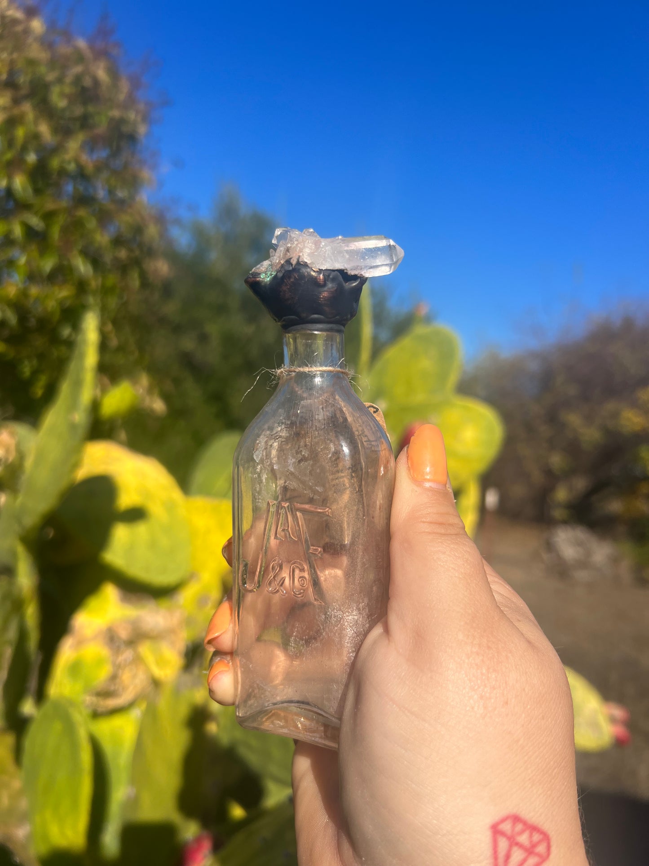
### So how far is the black wax seal at (308, 295) from the clear glass bottle at (309, 520) in inches?
2.6 in

### How far does the clear glass bottle at (309, 520) lie from the point of view of this shot in inches?
9.5 in

### 6.2 in: is the black wax seal at (308, 295) farther than that from the camera?
Yep

